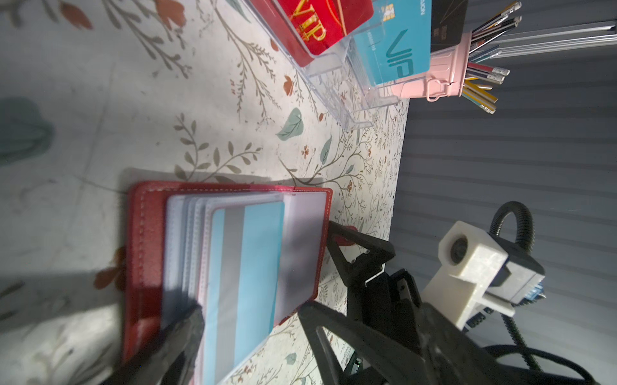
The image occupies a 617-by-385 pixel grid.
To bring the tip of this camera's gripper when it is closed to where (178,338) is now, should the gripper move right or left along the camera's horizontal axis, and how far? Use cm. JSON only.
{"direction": "left", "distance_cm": 4.6}

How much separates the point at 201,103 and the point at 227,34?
36 mm

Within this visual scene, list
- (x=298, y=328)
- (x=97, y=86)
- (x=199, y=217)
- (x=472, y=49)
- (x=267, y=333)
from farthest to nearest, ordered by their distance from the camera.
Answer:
(x=472, y=49) > (x=298, y=328) > (x=267, y=333) > (x=199, y=217) > (x=97, y=86)

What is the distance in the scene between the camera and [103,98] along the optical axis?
0.230 feet

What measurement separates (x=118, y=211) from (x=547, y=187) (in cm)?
80.3

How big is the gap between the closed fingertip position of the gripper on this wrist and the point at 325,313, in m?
0.043

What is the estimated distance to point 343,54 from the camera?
0.147 metres

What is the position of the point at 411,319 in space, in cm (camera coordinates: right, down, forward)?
(7.8, 9.0, 16.5)

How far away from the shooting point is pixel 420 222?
0.666 meters

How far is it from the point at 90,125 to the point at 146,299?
0.204 ft

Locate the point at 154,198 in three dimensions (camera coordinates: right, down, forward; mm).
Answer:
(-60, 2, 84)

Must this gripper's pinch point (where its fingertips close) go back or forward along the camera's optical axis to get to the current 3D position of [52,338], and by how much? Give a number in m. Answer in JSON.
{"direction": "back", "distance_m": 0.027}

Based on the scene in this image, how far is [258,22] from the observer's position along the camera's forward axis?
120mm

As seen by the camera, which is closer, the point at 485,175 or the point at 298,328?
the point at 298,328

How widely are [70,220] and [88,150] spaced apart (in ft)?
0.069

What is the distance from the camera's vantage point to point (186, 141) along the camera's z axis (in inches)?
3.73

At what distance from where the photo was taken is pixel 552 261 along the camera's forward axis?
52.7 cm

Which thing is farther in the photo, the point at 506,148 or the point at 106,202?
the point at 506,148

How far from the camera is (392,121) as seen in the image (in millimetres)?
467

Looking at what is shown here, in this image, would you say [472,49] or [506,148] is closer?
[472,49]

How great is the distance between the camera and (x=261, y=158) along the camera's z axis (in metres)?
0.137

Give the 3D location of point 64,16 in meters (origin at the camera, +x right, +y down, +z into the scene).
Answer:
(-0.069, -0.046, 0.061)

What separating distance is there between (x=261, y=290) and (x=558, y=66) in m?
0.833

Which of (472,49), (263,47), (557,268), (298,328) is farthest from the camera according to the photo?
(557,268)

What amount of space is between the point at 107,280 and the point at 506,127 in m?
0.802

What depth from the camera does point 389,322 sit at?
17.9 cm

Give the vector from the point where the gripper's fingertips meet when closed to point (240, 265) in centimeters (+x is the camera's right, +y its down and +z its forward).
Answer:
(-3.6, -1.4, 2.2)
